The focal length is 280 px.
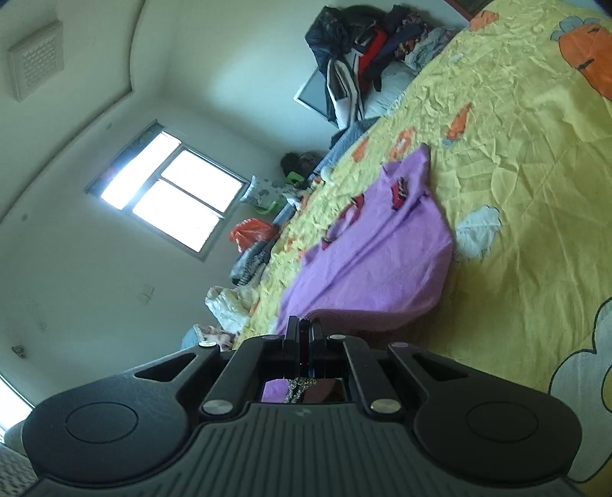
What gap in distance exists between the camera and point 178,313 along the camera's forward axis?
2.380 metres

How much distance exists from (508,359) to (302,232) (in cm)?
87.5

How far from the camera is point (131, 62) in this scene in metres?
2.065

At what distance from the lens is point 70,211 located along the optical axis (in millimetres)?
2167

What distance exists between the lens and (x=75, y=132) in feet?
6.648

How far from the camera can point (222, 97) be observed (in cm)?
294.2

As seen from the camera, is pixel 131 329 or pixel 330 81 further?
pixel 131 329

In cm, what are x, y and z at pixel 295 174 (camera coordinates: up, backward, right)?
(89.7, -301.7, -7.8)

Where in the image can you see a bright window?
(168, 191)

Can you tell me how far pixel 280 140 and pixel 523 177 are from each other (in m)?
3.380

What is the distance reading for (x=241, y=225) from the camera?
6.890 ft

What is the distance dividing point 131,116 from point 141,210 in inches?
54.08

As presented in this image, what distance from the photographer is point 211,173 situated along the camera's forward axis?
3.012m

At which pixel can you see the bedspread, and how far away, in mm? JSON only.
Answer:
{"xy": [536, 191], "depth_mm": 182}

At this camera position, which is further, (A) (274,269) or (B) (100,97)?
(B) (100,97)

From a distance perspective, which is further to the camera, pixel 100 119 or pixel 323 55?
pixel 100 119

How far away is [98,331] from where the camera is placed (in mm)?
2008

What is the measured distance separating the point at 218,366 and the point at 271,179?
328.1 centimetres

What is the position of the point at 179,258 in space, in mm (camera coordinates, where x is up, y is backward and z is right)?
(-17, -2554, -1176)
